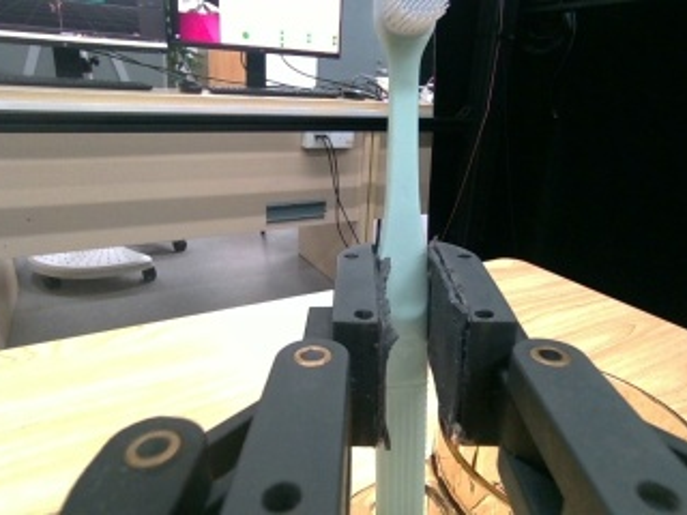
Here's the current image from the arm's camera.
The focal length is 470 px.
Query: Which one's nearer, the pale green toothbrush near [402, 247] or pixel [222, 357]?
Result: pale green toothbrush near [402, 247]
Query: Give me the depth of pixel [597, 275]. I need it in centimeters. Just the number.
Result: 133.4
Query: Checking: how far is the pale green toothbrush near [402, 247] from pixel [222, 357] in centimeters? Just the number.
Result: 27.7
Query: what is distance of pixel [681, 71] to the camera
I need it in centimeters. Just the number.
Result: 107.3
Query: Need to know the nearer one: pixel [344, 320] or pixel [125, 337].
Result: pixel [344, 320]
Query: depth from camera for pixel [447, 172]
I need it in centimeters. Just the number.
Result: 155.8
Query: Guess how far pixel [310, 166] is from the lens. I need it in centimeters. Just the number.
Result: 164.4
